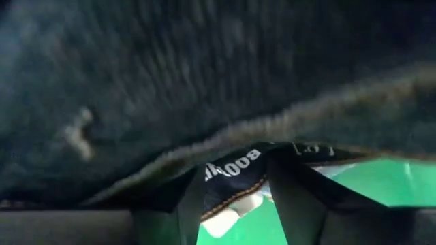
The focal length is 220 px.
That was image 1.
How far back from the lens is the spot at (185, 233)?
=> 6.3 cm
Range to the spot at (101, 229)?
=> 3.5 cm
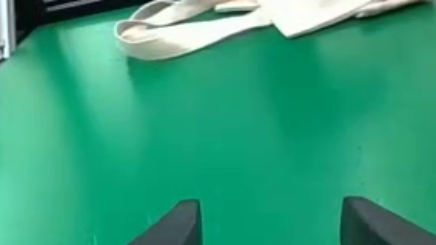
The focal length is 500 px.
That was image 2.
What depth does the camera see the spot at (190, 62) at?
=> 54.4 cm
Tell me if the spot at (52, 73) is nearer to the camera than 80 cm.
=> yes
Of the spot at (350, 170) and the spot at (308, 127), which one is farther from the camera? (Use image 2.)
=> the spot at (308, 127)
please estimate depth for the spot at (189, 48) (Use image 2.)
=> 56.3 cm
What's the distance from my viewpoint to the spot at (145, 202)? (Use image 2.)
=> 36.2 cm
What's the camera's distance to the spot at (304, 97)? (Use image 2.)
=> 43.5 cm
